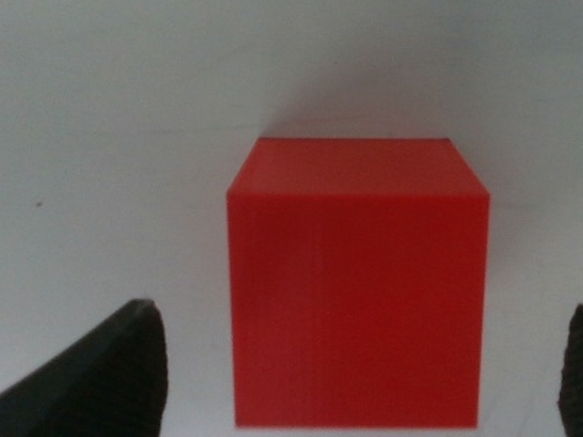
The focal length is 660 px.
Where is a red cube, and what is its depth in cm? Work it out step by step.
Position in the image: (360, 211)
Edges: (231, 283), (483, 283)
Size in pixels = 483 - 231 = 252 px
Real size ≈ 4.8 cm
Distance from the camera = focal length * real size / size in pixels = 660 * 4.8 / 252 = 12.6 cm
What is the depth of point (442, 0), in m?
0.16
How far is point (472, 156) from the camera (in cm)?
16.9
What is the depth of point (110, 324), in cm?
10.6
